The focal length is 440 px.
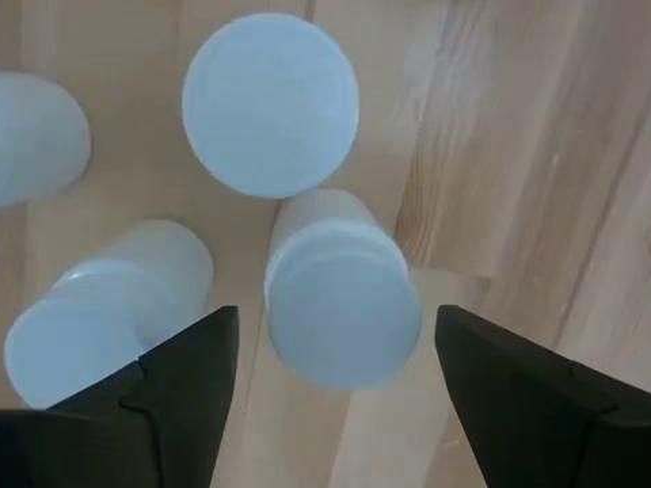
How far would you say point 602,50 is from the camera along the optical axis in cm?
15.6

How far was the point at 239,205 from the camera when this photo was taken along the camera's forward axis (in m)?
0.16

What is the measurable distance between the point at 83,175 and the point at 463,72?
140mm

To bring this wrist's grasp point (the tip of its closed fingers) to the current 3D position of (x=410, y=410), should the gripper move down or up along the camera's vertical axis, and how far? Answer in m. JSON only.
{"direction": "down", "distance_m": 0.053}

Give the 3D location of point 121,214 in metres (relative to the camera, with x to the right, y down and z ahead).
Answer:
(-0.077, -0.011, 0.161)

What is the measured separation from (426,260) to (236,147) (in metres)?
0.11

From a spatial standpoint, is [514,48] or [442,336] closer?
[442,336]

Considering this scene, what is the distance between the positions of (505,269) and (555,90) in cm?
6.7

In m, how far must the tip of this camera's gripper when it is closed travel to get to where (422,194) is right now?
0.07

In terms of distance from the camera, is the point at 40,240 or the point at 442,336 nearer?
the point at 442,336

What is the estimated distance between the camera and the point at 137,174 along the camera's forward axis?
15.7 centimetres

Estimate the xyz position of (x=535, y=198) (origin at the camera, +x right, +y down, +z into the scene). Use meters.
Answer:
(0.078, -0.017, 0.169)

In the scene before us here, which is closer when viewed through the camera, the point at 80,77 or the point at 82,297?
the point at 82,297

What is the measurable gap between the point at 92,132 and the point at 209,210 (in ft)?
0.16

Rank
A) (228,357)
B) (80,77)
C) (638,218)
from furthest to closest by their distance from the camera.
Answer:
(638,218) > (80,77) > (228,357)

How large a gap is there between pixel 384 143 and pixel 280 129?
0.259 ft

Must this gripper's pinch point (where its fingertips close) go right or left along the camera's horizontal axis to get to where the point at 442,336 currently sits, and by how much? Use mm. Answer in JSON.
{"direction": "right", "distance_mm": 24}

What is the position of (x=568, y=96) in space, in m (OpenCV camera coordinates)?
(0.085, -0.052, 0.159)

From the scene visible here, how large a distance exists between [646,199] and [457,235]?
2.80 inches

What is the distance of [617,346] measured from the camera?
0.621 feet

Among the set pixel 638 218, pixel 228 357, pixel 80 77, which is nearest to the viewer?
pixel 228 357

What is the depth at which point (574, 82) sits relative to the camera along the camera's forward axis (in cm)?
15.8

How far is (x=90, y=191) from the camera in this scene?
15.8 cm

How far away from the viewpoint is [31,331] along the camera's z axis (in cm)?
9.7

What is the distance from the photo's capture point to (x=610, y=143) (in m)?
0.17

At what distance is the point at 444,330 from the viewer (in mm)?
103

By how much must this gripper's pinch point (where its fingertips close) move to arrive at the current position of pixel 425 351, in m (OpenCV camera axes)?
(0.038, 0.025, 0.075)
